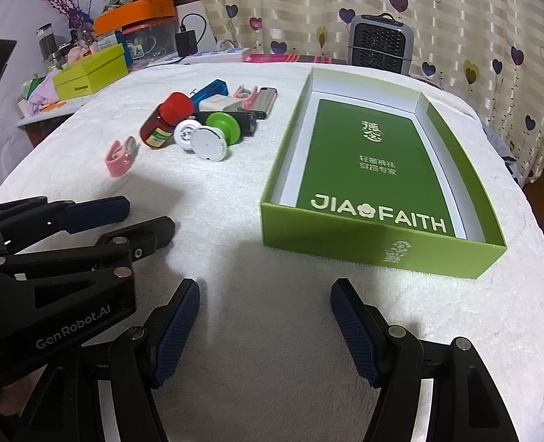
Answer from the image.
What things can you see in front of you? I can see an open green box with a book inside, a group of small colourful items, and more boxes and clutter at the back of a white table.
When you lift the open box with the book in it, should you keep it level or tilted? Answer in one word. Level
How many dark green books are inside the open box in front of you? Just one.
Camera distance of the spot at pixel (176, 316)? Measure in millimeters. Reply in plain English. 83mm or so.
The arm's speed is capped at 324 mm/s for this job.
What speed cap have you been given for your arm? 324 mm/s
